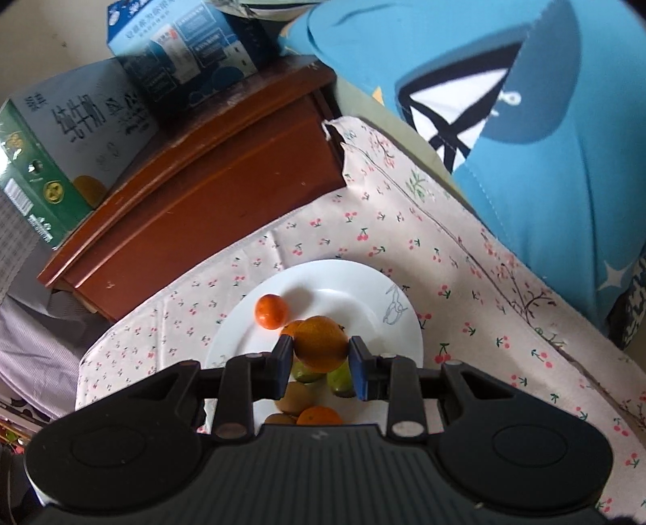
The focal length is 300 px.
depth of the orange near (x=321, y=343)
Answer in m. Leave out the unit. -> 0.138
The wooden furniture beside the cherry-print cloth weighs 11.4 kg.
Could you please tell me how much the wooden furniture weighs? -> 11.4 kg
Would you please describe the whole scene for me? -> A black gripper reaches over a plate of orange, brownish and green fruit resting on cloth with a small red cherry print. To the left is a reddish-brown wooden piece of furniture with boxes on top, and a blue fabric item with a cartoon-like design lies at the upper right.
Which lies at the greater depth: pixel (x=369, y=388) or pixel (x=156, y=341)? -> pixel (x=156, y=341)
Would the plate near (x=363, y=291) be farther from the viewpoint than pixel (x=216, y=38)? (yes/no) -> no
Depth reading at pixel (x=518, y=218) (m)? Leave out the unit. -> 0.116
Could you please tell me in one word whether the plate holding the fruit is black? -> White
